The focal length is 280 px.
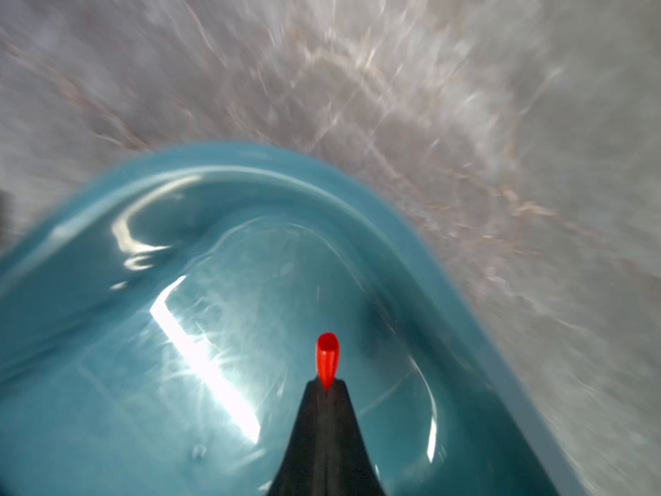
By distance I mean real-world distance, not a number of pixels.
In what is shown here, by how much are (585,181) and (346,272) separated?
0.107 m

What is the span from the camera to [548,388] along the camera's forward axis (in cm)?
13.4

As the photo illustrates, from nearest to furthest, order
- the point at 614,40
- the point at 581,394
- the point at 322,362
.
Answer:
the point at 322,362
the point at 614,40
the point at 581,394

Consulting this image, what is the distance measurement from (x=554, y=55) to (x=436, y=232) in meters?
0.080

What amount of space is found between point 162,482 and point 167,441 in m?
0.020

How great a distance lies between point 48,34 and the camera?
0.102m

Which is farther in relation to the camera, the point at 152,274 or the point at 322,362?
the point at 152,274

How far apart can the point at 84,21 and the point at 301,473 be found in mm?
162

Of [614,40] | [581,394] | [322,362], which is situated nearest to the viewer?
[322,362]

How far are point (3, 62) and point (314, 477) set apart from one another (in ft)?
0.572

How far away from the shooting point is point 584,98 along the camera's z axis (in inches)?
4.59

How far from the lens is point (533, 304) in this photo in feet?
0.419

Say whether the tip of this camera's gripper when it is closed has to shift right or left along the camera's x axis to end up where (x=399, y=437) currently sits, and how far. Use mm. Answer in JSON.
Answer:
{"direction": "right", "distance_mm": 35}

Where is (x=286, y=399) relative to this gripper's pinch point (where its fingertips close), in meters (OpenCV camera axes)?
(-0.017, 0.015, 0.031)

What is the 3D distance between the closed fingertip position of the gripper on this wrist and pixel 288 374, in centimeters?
3.3

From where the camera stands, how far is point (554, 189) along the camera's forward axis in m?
0.121

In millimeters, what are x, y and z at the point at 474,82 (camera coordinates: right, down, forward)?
(58, -62, 113)

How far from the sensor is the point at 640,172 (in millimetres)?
122

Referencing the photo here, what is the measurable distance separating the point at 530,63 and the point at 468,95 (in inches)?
1.07

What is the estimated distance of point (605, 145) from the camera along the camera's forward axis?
0.120 metres

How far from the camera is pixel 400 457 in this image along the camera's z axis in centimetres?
13.3

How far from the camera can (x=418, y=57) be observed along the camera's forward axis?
111 mm

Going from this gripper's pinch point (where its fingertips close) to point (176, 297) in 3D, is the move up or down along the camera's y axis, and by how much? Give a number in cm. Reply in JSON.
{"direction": "up", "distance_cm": 2.9}

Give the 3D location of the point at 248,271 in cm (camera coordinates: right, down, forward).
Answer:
(-3.5, 0.9, 11.8)

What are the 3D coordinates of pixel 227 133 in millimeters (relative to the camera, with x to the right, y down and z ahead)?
(-42, -43, 110)

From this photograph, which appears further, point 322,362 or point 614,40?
point 614,40

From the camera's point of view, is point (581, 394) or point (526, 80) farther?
point (581, 394)
